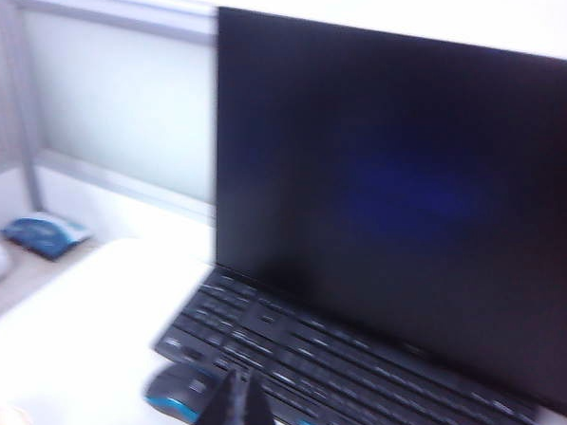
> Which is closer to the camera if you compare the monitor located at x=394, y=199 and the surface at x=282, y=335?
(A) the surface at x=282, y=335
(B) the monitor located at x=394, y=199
(B)
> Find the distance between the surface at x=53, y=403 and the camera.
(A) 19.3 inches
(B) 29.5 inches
(A)
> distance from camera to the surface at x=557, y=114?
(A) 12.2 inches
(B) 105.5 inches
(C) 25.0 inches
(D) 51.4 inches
(A)
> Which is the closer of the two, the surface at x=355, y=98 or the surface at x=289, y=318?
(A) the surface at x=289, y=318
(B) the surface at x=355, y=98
(B)
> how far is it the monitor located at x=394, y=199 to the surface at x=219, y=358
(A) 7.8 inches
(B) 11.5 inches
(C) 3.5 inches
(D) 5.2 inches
(B)
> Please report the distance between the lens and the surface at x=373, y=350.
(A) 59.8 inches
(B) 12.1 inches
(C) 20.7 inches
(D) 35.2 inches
(C)
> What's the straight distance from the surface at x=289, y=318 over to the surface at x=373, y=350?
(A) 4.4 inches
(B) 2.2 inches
(A)
